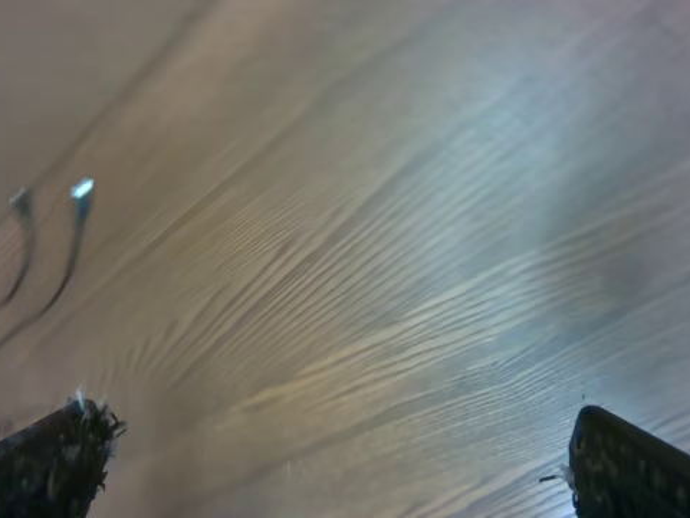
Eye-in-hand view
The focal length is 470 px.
- Distance of pixel 180,248 from the lens? I need it in cm. Round it. Tell me briefly.
- From the viewpoint of this photo, pixel 180,248 is 53 cm away.
- So how far is pixel 557,167 from pixel 408,249? I need it in cm. Round it. Tell me briefly.
- From pixel 557,167 to pixel 408,249 it is 14 cm.
- Please determine how far apart pixel 383,409 and pixel 496,284 are. I need it in cm. Round it. Tell me briefly.
- Pixel 383,409 and pixel 496,284 are 16 cm apart.
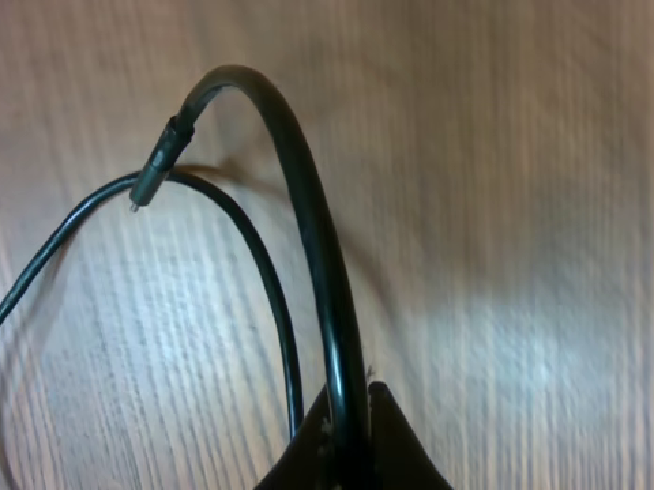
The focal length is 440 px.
- Distance of pixel 78,240 from the lens? I need it in cm. Round it. Tell me briefly.
- From the viewpoint of this photo, pixel 78,240 is 19 cm away.
- So how far is pixel 515,421 from pixel 200,44? I need it in cm. Round it. Tell me briefly.
- From pixel 515,421 to pixel 200,44 it is 18 cm.
- Please determine how far apart pixel 334,304 and pixel 211,49 are. I need it in cm. Round it. Tell me briefly.
- Pixel 334,304 and pixel 211,49 are 13 cm apart.
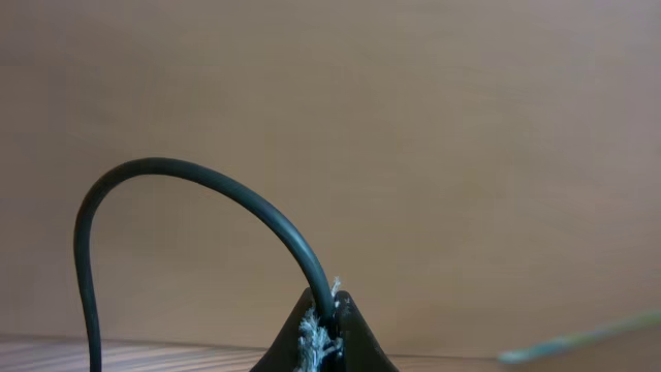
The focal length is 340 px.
- Distance of pixel 642,256 from the lens? I need it in cm. Round it. Tell me briefly.
- From the viewpoint of this photo, pixel 642,256 is 46 cm away.
- So how far is pixel 405,192 from pixel 72,290? I need it in cm. Round it. Tell me briefly.
- From pixel 405,192 to pixel 72,290 it is 30 cm.
- Please determine how far apart pixel 310,146 and pixel 612,331 are. I need it in cm. Round it. Tell me briefly.
- Pixel 310,146 and pixel 612,331 are 98 cm apart.
